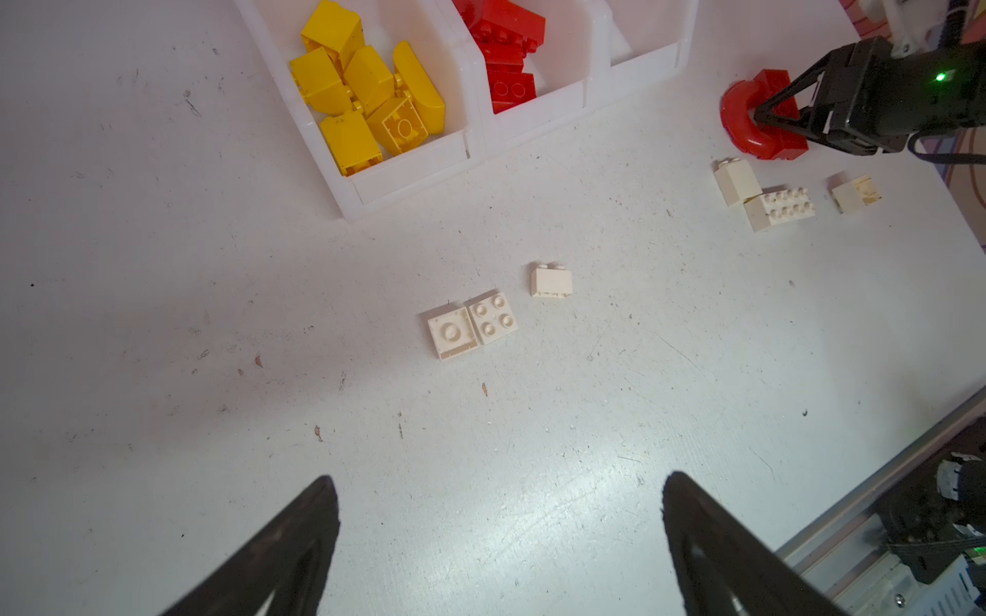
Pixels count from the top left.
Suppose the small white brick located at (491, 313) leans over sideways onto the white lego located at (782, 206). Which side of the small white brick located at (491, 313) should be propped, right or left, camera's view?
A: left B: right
B

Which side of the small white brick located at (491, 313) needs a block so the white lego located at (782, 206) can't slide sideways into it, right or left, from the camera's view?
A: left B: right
B

